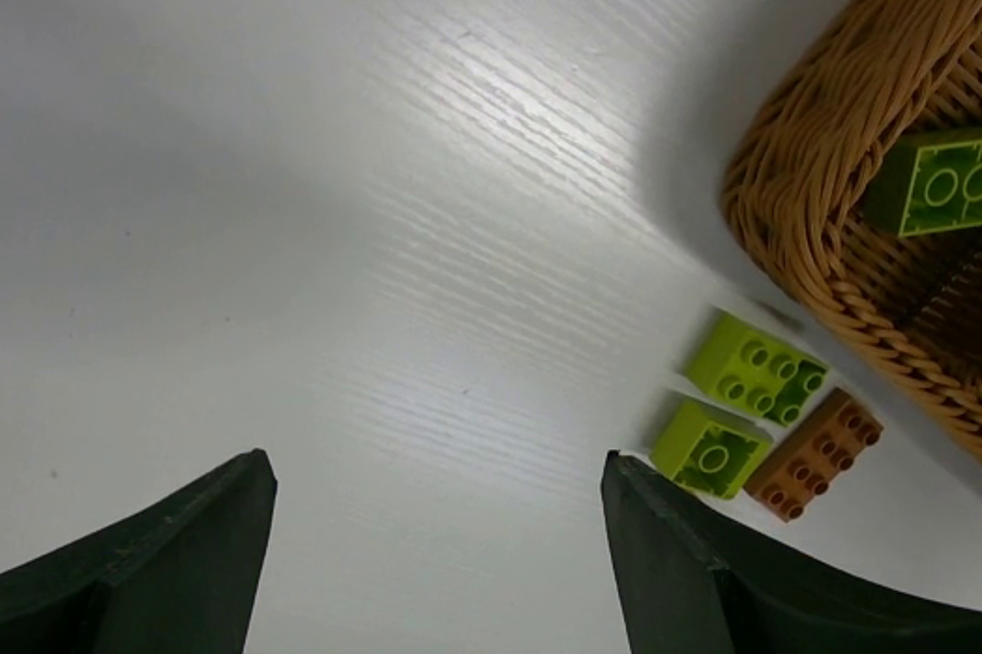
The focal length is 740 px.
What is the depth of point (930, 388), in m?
0.262
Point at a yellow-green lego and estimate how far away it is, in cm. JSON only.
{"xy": [709, 450], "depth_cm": 30.2}
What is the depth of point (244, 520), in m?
0.132
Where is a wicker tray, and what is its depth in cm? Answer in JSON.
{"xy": [954, 313], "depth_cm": 29.4}
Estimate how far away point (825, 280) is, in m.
0.228
